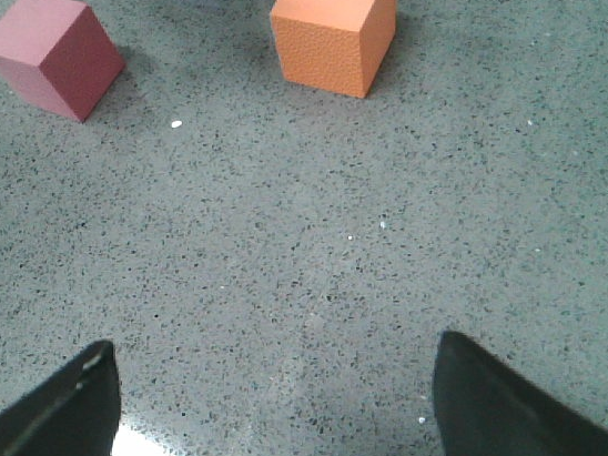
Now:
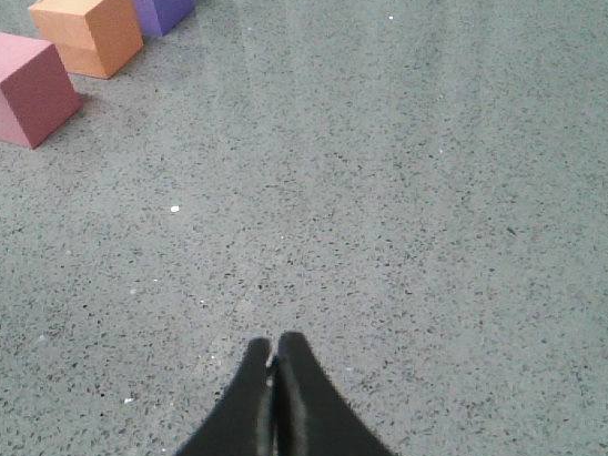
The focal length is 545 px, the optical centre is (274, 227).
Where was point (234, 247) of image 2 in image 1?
[300, 250]
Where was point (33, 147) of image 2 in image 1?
[82, 120]
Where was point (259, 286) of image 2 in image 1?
[327, 297]
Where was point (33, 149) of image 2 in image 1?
[82, 122]
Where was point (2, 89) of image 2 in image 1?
[42, 71]
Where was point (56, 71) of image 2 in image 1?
[93, 33]
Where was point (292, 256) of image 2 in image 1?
[361, 262]
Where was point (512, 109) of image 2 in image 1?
out of view
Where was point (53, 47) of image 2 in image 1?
[89, 9]
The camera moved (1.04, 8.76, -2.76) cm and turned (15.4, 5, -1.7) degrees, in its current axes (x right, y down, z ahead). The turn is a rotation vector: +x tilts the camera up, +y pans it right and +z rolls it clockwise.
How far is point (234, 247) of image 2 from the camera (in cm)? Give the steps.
Match in image 1: (300, 250)
Lens distortion: small
With the camera's turn undone = (300, 250) rotated by (-15.4, -5, 1.7) degrees = (249, 402)
Parallax in y = 402 - 247 = 155 px
Pixels from centre = 402 - 227 = 175 px
Depth = (focal length * move down - pixels from centre * move ahead) / parallax = (545 * 8.76 - 175 * (-2.76)) / 155 = (4774.2 - (-483)) / 155 = 5257.2 / 155 = 33.9 cm
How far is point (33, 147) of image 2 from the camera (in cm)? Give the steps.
Match in image 1: (82, 120)
Lens distortion: small
With the camera's turn undone = (82, 120) rotated by (-15.4, -5, 1.7) degrees = (32, 260)
Parallax in y = 260 - 147 = 113 px
Pixels from centre = 260 - 227 = 33 px
Depth = (focal length * move down - pixels from centre * move ahead) / parallax = (545 * 8.76 - 33 * (-2.76)) / 113 = (4774.2 - (-91.08)) / 113 = 4865.28 / 113 = 43.1 cm
